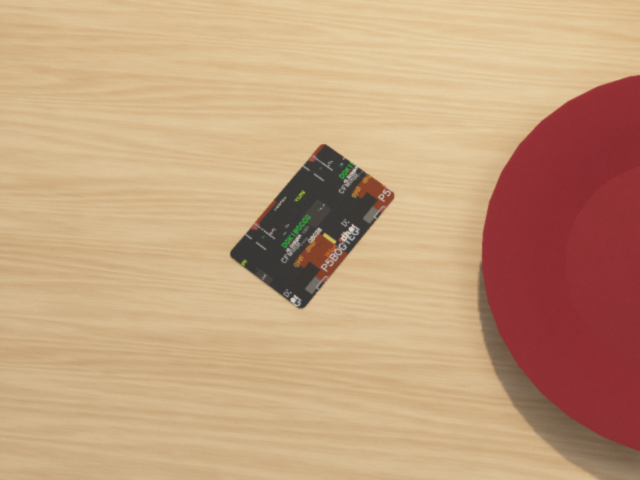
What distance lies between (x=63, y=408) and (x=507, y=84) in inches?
12.27

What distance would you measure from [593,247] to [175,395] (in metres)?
0.24

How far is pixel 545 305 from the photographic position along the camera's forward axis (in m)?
0.72

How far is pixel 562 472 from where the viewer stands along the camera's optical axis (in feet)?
2.30

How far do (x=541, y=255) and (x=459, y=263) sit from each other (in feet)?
0.15

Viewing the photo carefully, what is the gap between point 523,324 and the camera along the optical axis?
712 mm

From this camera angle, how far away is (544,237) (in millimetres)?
735

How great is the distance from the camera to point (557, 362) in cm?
70.6

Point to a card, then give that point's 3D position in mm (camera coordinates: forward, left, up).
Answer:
[312, 225], at (756, 4, 8)

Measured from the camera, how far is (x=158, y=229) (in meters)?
0.76

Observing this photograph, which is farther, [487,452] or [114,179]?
[114,179]

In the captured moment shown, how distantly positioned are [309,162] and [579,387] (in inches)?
7.83

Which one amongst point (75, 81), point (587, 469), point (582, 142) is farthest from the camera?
point (75, 81)

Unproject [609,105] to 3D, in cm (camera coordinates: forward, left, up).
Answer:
(74.7, -16.1, 7.5)

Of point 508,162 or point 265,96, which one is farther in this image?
point 265,96

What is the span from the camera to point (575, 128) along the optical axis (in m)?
0.75

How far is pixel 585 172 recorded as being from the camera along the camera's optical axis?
0.75 meters

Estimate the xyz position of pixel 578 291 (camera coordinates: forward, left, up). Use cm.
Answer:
(72.9, -14.1, -2.8)
